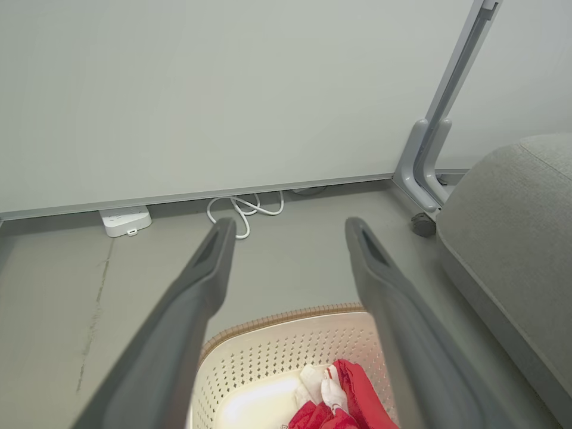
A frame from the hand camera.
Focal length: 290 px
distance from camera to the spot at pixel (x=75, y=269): 0.580 meters
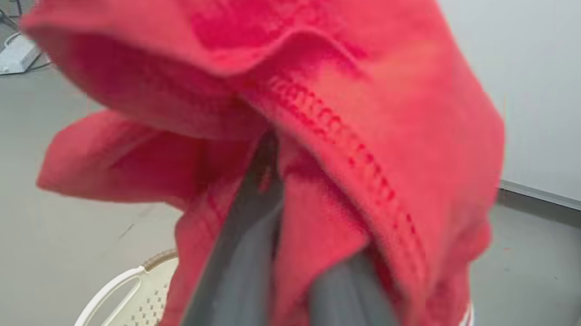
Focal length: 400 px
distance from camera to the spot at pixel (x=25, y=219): 0.723 meters
